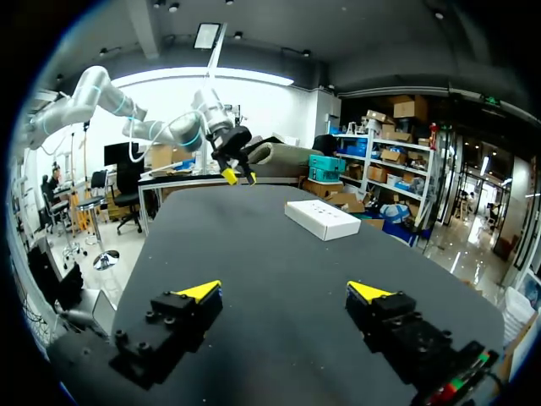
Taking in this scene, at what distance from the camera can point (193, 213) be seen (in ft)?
1.768

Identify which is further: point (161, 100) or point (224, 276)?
point (161, 100)

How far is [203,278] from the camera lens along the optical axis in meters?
0.273

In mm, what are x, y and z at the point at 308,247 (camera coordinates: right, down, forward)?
(63, 74, 413)

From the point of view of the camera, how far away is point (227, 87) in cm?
259.8

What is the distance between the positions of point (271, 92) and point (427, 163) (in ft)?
10.296

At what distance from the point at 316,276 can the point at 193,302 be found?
277 millimetres

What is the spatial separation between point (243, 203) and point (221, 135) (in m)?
0.298

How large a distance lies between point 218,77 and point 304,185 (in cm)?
268.0

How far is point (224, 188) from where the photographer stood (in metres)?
0.905

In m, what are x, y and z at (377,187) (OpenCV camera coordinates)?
(1.652, -0.500, 2.737)

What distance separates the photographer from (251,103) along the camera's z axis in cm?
292.3

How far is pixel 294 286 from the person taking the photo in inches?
11.21

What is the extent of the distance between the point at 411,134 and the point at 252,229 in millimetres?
2715

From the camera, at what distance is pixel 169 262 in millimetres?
293

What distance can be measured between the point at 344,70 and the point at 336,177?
2.531m

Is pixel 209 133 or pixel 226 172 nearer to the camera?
pixel 226 172

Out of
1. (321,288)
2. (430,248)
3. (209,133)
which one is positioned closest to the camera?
(321,288)

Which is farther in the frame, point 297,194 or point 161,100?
point 161,100

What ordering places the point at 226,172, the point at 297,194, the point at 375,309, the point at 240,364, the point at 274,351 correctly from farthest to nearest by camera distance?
1. the point at 297,194
2. the point at 226,172
3. the point at 274,351
4. the point at 240,364
5. the point at 375,309

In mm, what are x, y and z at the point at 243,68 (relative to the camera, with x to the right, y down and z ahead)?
(-719, -2719, 2353)

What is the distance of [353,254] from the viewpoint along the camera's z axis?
39.7cm

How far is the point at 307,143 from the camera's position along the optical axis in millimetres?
3642
